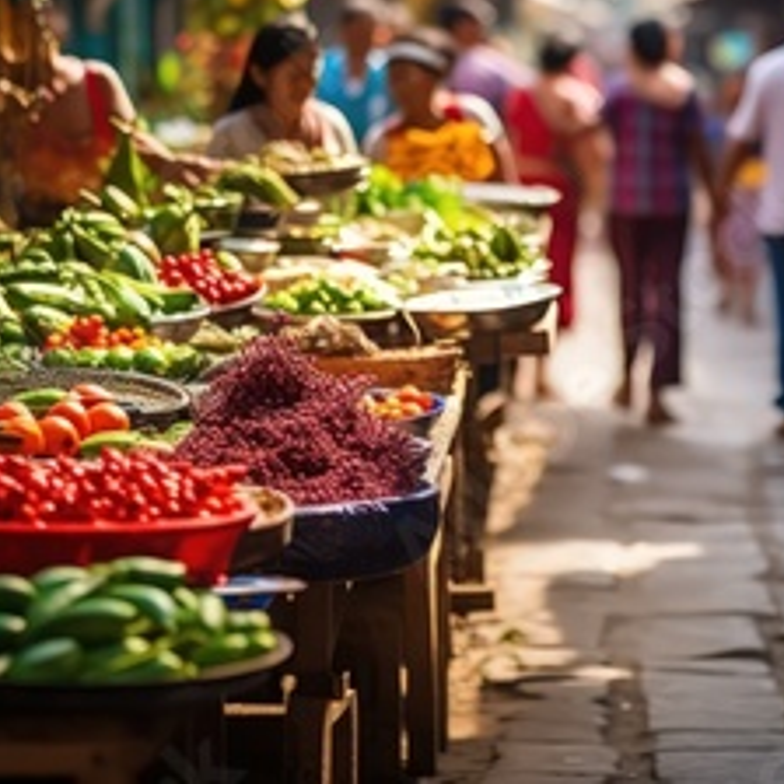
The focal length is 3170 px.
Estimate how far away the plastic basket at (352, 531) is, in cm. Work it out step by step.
Edges: (267, 562), (438, 529)
Real size ≈ 37.5 cm
Apparent size = √((438 − 267)² + (562 − 529)²) = 174 px
Depth = focal length × real size / apparent size = 3170 × 37.5 / 174 = 683.2 cm
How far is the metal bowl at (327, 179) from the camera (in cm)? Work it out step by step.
Edges: (281, 177), (366, 164)
Real size ≈ 31.9 cm
Apparent size = √((366 − 281)² + (177 − 164)²) = 86 px
Depth = focal length × real size / apparent size = 3170 × 31.9 / 86 = 1175.8 cm
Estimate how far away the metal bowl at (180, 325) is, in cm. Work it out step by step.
Edges: (151, 330), (211, 311)
Real size ≈ 18.2 cm
Apparent size = √((211 − 151)² + (330 − 311)²) = 63 px
Depth = focal length × real size / apparent size = 3170 × 18.2 / 63 = 915.8 cm
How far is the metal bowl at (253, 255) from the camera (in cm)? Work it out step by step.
Edges: (218, 247), (280, 249)
Real size ≈ 20.7 cm
Apparent size = √((280 − 218)² + (249 − 247)²) = 62 px
Depth = focal length × real size / apparent size = 3170 × 20.7 / 62 = 1058.4 cm
